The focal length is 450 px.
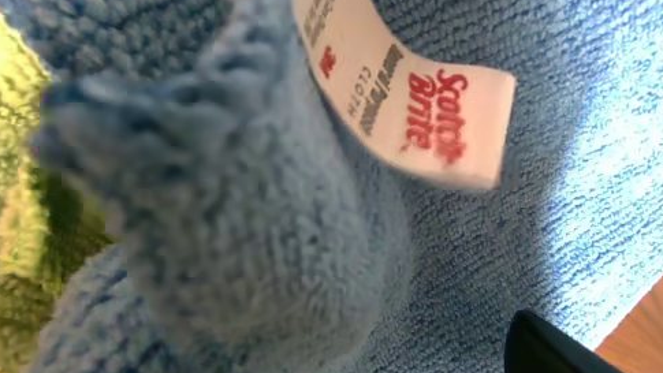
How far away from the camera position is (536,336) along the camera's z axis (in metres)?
0.081

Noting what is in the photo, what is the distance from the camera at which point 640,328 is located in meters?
0.357

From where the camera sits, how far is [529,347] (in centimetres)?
8.3

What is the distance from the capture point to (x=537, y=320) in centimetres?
8.5

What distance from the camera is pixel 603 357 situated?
1.079 ft

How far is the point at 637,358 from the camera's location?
35.6 centimetres
